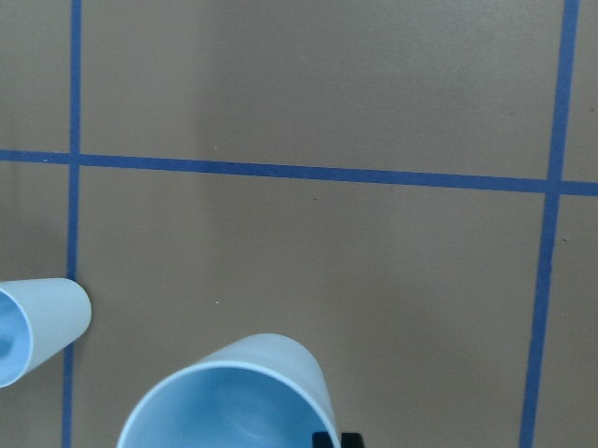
sensor-to-pixel (39, 341) distance	0.311 m
measured distance pixel (225, 153) to pixel (468, 238)	0.205 m
pixel (351, 42) depth value	0.336 m
3D dist pixel (351, 42) to pixel (484, 133)	0.124 m
pixel (484, 133) observed depth	0.323 m
pixel (468, 238) camera range	0.329 m
depth to pixel (363, 315)	0.347 m
measured depth of pixel (192, 109)	0.361 m
